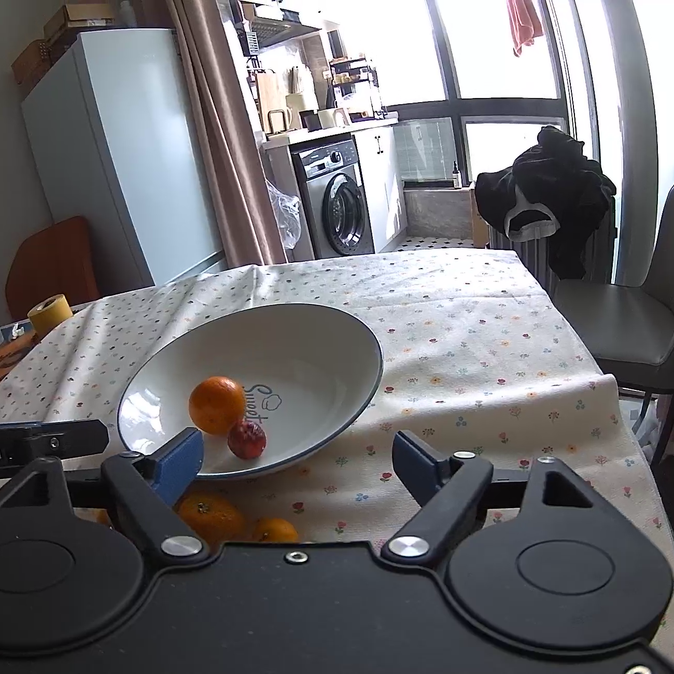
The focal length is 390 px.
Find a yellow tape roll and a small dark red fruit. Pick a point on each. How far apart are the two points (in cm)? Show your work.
Yellow tape roll: at (51, 312), depth ≈ 57.5 cm
Small dark red fruit: at (248, 439), depth ≈ 24.6 cm
Gap across the image ≈ 41.0 cm
Depth gap = 57.5 − 24.6 = 32.9 cm
Total distance = √(gap across the image² + depth gap²) = √(41.0² + 32.9²) = 52.6 cm
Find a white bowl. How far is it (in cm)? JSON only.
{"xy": [327, 337], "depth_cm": 32.8}
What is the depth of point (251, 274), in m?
0.572
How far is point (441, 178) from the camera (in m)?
2.569
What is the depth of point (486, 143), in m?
2.234
